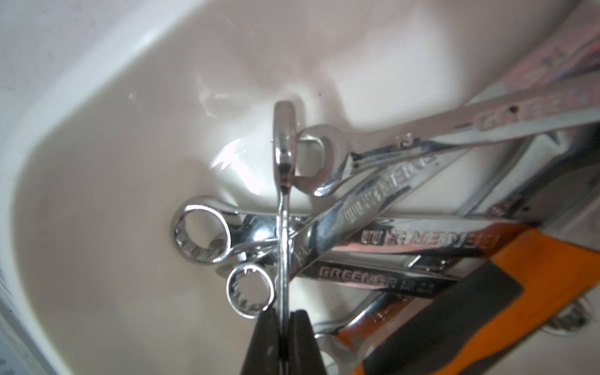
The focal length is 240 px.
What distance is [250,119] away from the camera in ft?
0.32

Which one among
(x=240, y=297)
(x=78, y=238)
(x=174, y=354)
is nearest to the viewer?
(x=78, y=238)

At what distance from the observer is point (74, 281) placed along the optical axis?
0.225 feet

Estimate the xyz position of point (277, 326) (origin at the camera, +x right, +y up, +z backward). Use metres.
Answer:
(-0.008, -0.046, -0.083)

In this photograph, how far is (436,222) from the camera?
0.10 m

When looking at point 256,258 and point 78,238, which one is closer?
point 78,238

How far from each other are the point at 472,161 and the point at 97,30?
0.535 feet

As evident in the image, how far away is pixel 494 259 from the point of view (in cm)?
8.7

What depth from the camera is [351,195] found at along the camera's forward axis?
0.10 metres

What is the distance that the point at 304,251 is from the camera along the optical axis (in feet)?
0.34

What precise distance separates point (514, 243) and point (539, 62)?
0.06 metres

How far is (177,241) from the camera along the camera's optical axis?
0.10 metres

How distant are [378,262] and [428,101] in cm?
6.4

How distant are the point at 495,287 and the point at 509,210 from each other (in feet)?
0.10

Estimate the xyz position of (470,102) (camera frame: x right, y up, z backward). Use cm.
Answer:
(6.0, 2.8, -8.6)

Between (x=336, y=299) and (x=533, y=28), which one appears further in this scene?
(x=336, y=299)

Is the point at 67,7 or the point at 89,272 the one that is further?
the point at 67,7

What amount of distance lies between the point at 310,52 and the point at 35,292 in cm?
10.8

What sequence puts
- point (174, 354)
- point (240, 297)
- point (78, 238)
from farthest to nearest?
1. point (240, 297)
2. point (174, 354)
3. point (78, 238)

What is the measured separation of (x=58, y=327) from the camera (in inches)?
2.53

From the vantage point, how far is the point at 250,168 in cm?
10.5

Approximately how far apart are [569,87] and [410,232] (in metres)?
0.06

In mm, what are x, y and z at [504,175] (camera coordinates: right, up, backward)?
(76, 4, -92)
